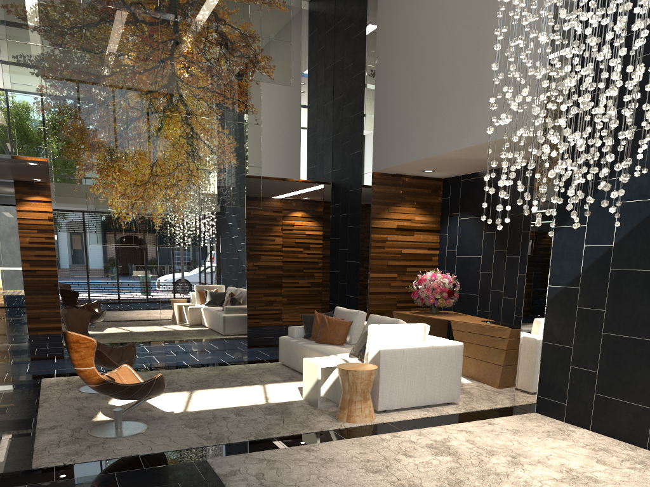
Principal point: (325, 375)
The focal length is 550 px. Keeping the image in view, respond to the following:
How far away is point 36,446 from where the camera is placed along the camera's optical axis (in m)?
4.40

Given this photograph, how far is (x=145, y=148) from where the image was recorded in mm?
7164

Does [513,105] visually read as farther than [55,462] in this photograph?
No

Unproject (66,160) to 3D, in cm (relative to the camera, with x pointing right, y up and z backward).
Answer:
(-322, 267, -681)

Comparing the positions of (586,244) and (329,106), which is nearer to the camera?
(586,244)

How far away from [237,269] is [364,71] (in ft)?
11.6

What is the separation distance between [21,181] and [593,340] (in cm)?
984

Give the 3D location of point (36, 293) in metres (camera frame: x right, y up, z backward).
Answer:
(-5.45, 1.54, -10.33)

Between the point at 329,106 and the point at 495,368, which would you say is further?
the point at 329,106

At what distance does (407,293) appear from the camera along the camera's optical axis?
8829 mm

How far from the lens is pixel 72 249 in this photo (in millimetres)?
7846

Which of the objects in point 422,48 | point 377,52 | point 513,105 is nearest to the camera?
point 513,105

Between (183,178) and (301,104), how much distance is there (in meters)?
2.71

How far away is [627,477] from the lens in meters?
3.98

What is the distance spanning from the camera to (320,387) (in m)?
5.62

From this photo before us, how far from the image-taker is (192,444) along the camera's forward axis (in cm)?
451

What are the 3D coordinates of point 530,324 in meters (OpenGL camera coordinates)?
(2.11, 0.51, -5.62)

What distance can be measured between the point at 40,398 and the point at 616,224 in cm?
565

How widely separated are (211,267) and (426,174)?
3644 millimetres

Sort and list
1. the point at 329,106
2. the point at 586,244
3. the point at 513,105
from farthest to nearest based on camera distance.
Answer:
the point at 329,106
the point at 586,244
the point at 513,105

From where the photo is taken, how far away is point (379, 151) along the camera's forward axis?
794 cm

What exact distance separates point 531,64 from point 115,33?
5528mm

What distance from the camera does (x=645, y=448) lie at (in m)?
4.59
